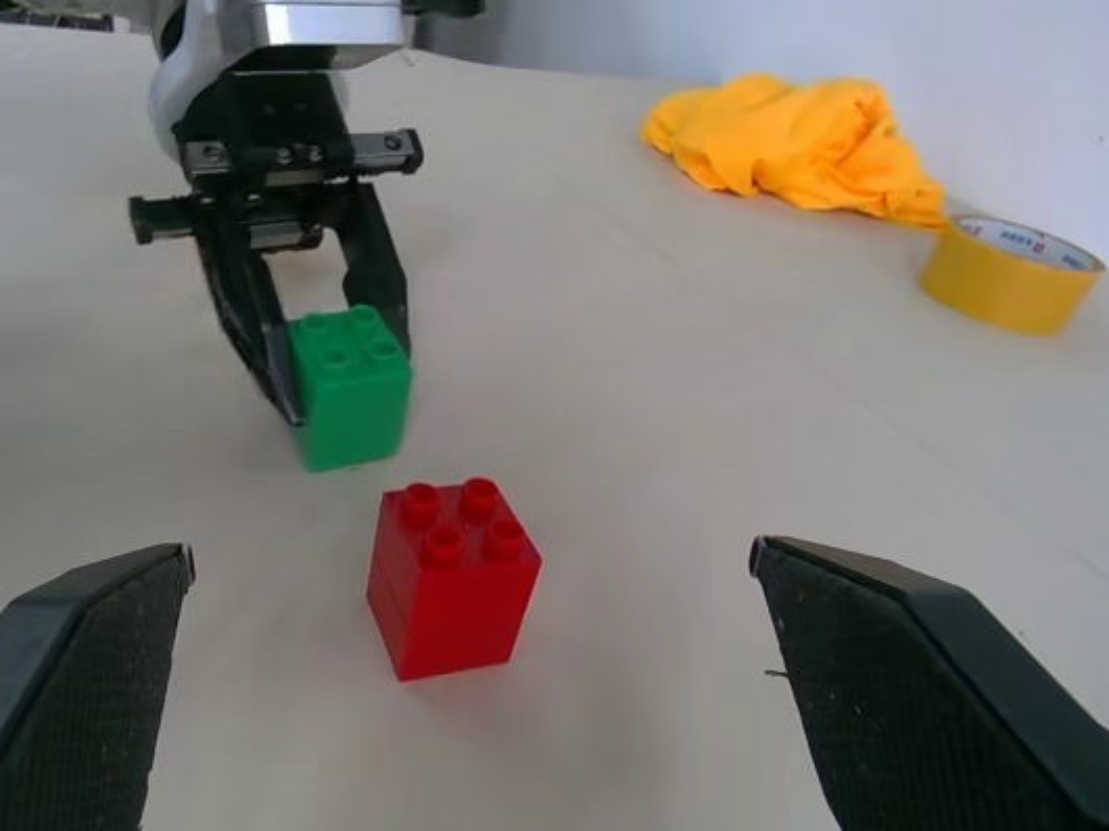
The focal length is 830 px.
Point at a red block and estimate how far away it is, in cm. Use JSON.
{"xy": [458, 564], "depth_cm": 18.6}
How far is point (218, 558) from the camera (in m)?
0.225
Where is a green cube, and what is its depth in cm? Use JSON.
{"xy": [351, 366], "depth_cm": 25.4}
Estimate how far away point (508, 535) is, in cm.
19.6
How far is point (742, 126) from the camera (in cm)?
59.2
